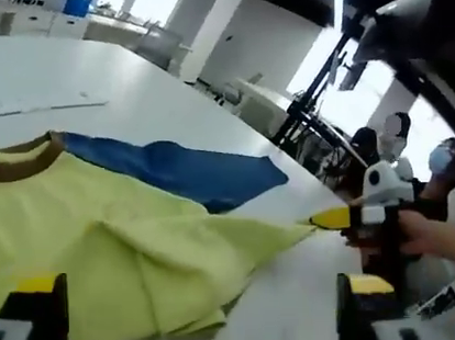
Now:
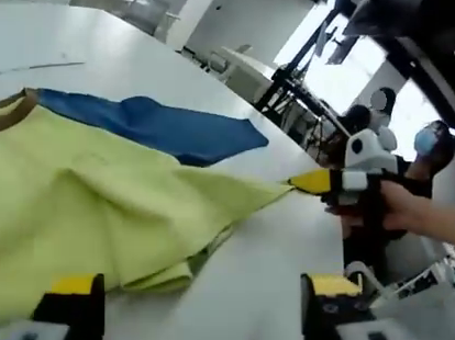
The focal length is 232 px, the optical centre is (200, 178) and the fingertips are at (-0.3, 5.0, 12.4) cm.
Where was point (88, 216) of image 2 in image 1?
[124, 271]
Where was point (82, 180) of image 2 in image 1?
[115, 233]
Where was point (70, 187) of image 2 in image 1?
[104, 240]
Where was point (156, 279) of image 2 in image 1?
[194, 326]
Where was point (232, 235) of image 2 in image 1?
[258, 277]
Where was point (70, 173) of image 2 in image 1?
[102, 226]
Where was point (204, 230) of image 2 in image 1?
[235, 278]
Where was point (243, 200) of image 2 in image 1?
[268, 243]
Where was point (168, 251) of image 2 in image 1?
[203, 301]
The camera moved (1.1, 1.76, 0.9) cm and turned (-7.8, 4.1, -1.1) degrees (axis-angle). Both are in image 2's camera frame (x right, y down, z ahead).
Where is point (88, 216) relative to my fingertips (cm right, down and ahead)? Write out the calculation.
Match in image 1: (124, 271)
Lens distortion: too large to triangulate
Depth ~ 16.0 cm
Right of the camera ~ -8.6 cm
Down from the camera ~ 2.9 cm
Offset = (right, down, depth) - fingertips = (-8.6, 2.9, 16.0) - (-0.3, 5.0, 12.4) = (-8.3, -2.1, 3.6) cm
Between the fingers? no
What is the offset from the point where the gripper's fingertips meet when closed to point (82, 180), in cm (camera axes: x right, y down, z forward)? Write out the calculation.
Match in image 1: (115, 233)
Lens distortion: too large to triangulate
Depth ~ 16.9 cm
Right of the camera ~ -9.5 cm
Down from the camera ~ 0.1 cm
Offset = (right, down, depth) - fingertips = (-9.5, 0.1, 16.9) - (-0.3, 5.0, 12.4) = (-9.2, -4.9, 4.5) cm
Between the fingers? no
